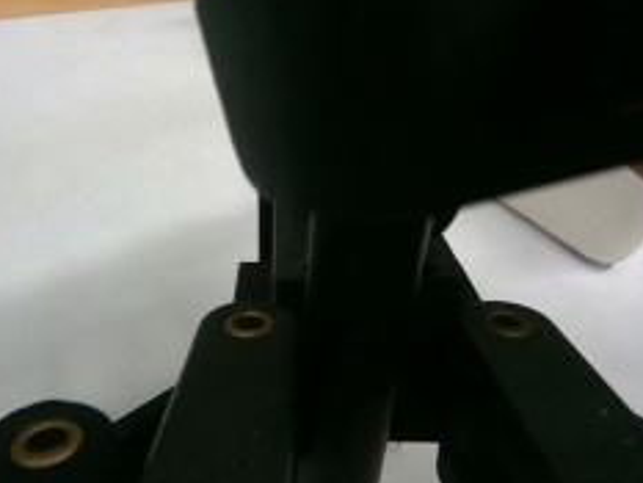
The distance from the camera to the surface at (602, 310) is 331 mm.
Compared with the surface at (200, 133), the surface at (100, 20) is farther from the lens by 70 mm.
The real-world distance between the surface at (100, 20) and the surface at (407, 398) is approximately 415 mm.
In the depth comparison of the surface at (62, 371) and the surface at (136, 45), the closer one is the surface at (62, 371).
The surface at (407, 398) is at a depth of 88 mm.
